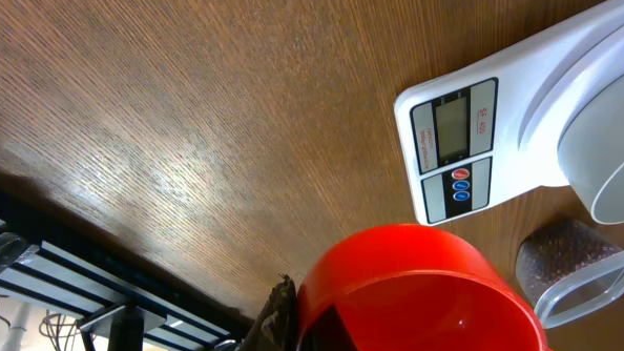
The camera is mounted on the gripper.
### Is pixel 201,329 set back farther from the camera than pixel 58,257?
yes

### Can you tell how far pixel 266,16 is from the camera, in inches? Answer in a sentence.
As far as I can tell, pixel 266,16 is 6.7 inches from the camera.

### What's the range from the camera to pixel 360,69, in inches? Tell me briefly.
The distance from the camera to pixel 360,69 is 8.1 inches.

